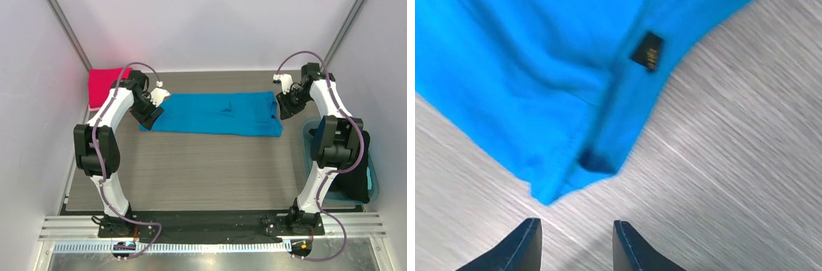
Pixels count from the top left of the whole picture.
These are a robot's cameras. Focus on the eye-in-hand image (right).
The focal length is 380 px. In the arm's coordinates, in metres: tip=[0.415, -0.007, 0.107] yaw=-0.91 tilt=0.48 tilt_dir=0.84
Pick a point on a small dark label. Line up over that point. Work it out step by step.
Small dark label: pixel (649, 49)
Where the gripper would land: (590, 158)
Gap right in the picture: about 0.030 m
Gap up in the picture: about 0.061 m
Picture right, in the arm's axes = (cos(yaw), sin(yaw)) = (cos(-0.91), sin(-0.91)) = (0.614, -0.790)
Picture up, in the arm's axes = (-sin(yaw), cos(yaw)) = (0.790, 0.614)
Move = gap right * picture right + gap up * picture up = 0.030 * (0.614, -0.790) + 0.061 * (0.790, 0.614) = (0.067, 0.014) m
Target = tip + move = (0.415, -0.007) + (0.067, 0.014) = (0.482, 0.007) m
Distance to move = sqrt(0.067^2 + 0.014^2) = 0.068 m
Lined up before the move (within 0.02 m)? 0.068 >= 0.02, so no
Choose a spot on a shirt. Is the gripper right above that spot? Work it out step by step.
Shirt: pixel (512, 37)
Where the gripper would land: (590, 158)
Gap right in the picture: about -0.043 m
Gap up in the picture: about 0.067 m
Picture right, in the arm's axes = (cos(yaw), sin(yaw)) = (cos(-0.91), sin(-0.91)) = (0.614, -0.790)
Picture up, in the arm's axes = (-sin(yaw), cos(yaw)) = (0.790, 0.614)
Move = gap right * picture right + gap up * picture up = -0.043 * (0.614, -0.790) + 0.067 * (0.790, 0.614) = (0.027, 0.075) m
Target = tip + move = (0.415, -0.007) + (0.027, 0.075) = (0.442, 0.068) m
Distance to move = sqrt(0.027^2 + 0.075^2) = 0.080 m
Lined up (within 0.02 m)? 0.080 >= 0.02, so no
